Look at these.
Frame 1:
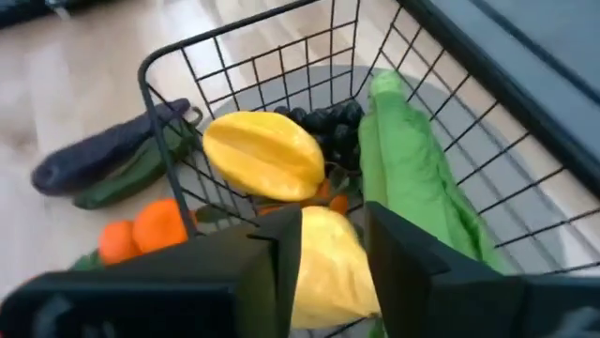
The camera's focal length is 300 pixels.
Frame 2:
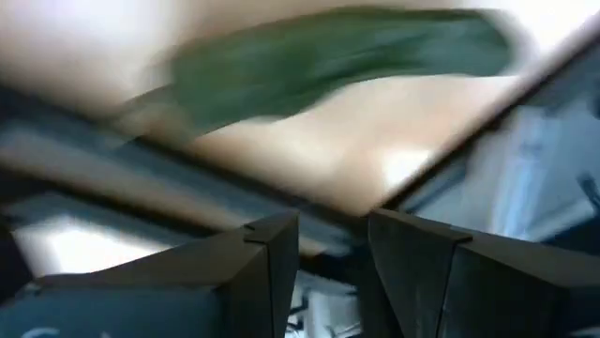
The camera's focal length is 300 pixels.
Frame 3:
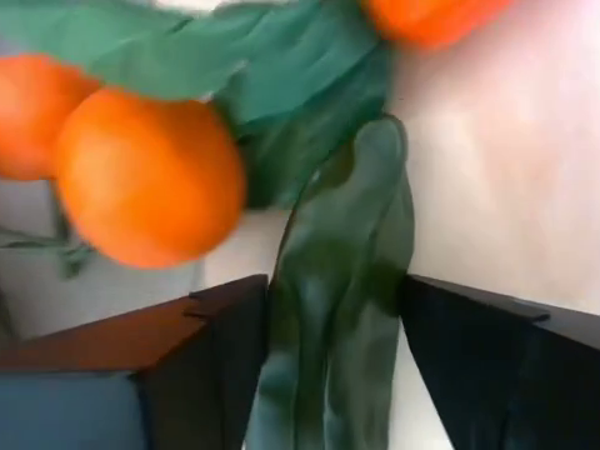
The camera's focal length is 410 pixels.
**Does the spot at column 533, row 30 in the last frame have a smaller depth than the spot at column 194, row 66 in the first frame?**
Yes.

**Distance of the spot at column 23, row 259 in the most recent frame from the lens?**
Approx. 14.6 cm.

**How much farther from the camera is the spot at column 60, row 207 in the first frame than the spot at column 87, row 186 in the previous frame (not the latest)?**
15.8 cm.

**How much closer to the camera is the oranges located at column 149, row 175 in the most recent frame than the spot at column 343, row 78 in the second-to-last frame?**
3.6 cm.

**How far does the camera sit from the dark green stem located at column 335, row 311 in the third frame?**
Approx. 9.6 cm.

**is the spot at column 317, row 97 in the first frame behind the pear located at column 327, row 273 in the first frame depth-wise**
Yes.

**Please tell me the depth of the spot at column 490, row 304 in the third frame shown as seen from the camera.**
Approx. 6.9 cm.

